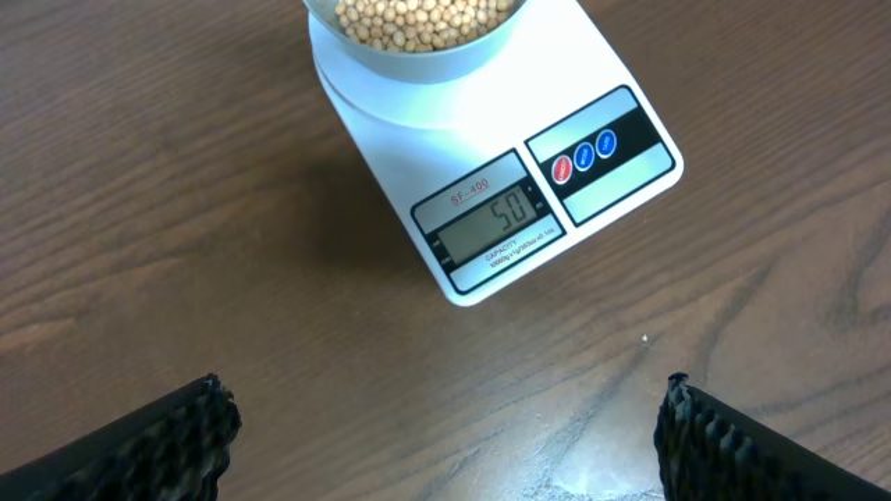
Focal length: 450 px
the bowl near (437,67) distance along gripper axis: 6 in
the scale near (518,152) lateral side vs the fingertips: right
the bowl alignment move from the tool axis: left 0 in; up 2 in
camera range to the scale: 10 in
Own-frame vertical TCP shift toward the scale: up
